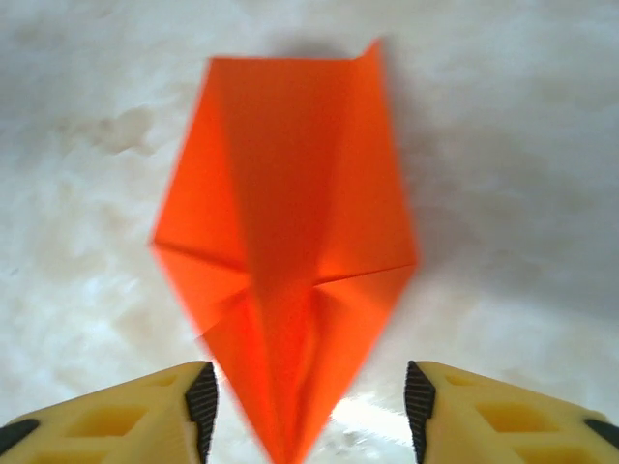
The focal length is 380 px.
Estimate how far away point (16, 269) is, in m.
0.253
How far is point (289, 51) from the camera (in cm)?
19.1
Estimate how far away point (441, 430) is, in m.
0.073
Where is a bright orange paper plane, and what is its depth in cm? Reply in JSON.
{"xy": [282, 242], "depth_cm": 16.1}
